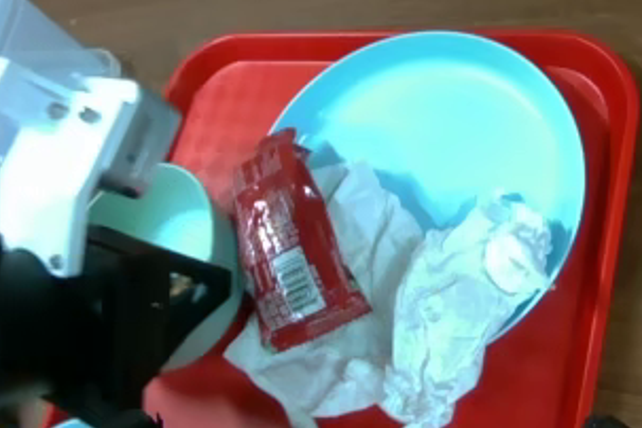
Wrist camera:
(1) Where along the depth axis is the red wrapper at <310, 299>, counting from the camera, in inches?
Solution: 13.0 inches.
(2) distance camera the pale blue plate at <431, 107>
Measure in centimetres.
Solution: 38.1 centimetres.
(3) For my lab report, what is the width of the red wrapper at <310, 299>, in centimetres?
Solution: 5.0 centimetres.
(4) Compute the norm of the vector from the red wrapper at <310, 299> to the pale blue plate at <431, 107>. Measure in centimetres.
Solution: 12.8 centimetres.
